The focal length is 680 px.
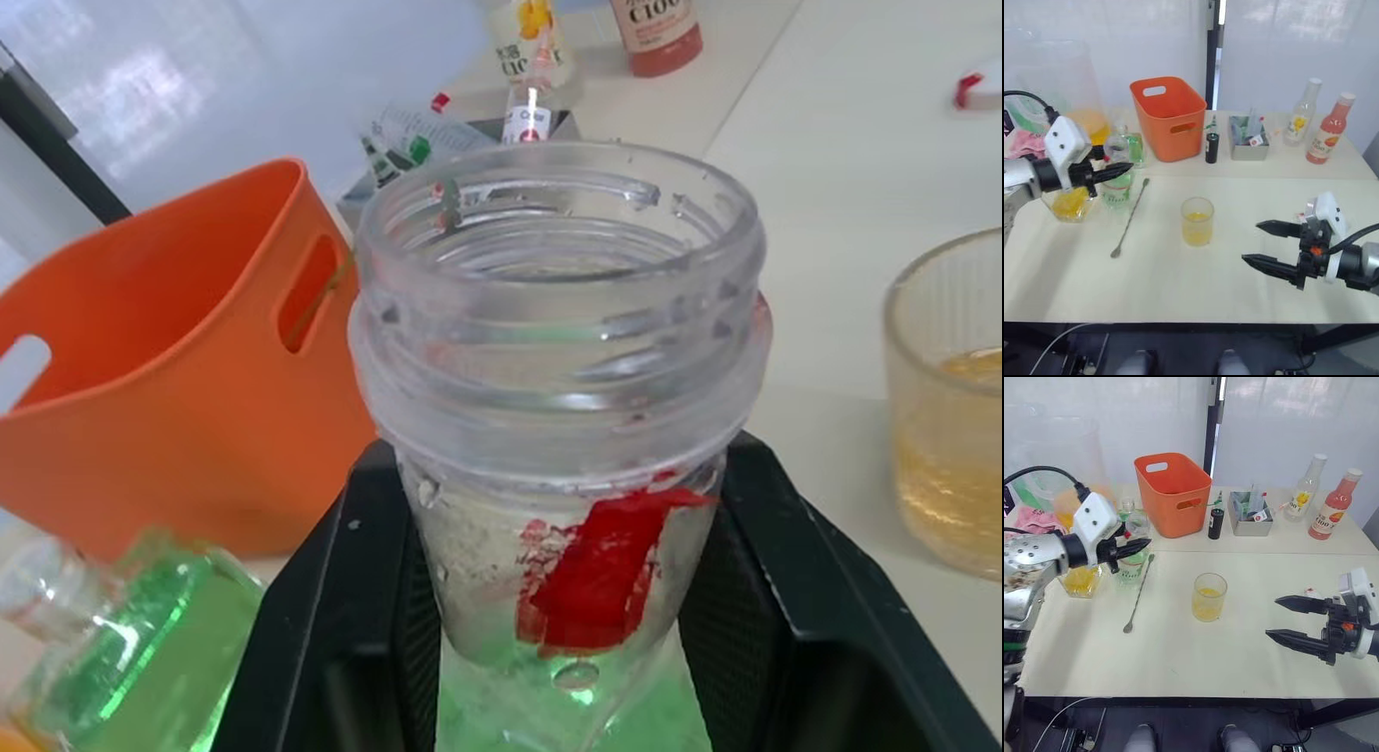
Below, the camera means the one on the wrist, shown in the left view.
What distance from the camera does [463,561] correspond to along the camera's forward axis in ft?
0.212

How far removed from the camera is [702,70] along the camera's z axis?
1.798ft

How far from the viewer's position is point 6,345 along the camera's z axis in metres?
0.400

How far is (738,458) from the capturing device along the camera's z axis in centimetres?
7.2

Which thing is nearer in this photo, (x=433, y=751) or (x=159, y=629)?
(x=433, y=751)

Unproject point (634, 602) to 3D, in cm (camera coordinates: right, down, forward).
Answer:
(1.2, 2.1, 6.5)

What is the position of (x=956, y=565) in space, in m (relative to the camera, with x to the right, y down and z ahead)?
(0.154, 0.064, 0.232)

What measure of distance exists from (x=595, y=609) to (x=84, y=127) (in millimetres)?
747

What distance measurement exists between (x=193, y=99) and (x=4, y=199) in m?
0.217

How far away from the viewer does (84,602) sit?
0.244 metres

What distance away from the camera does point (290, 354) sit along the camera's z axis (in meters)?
0.304

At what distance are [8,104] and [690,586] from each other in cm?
70.3

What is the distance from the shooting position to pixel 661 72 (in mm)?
565

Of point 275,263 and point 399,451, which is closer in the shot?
point 399,451

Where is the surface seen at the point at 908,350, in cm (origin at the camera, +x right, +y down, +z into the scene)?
(11.0, -0.7, 18.5)

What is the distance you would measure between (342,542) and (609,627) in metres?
0.027

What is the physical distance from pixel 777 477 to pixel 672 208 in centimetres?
3.0

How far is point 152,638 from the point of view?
0.827 feet

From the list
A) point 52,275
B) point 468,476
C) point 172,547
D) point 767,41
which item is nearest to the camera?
point 468,476

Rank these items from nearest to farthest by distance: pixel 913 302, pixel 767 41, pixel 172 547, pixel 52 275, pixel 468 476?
pixel 468 476 < pixel 913 302 < pixel 172 547 < pixel 52 275 < pixel 767 41

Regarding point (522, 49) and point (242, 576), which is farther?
point (522, 49)

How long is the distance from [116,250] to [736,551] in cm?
44.6

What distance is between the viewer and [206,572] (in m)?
0.275
